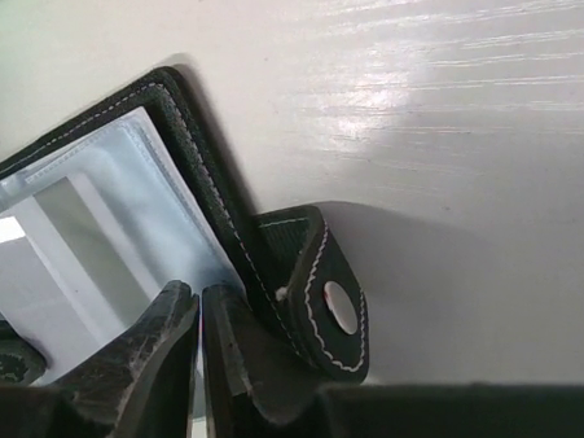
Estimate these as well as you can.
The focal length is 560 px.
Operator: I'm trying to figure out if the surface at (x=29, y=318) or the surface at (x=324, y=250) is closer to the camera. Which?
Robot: surface at (x=324, y=250)
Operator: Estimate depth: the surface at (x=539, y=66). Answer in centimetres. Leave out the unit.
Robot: 9.5
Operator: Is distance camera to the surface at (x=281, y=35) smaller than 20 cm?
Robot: yes
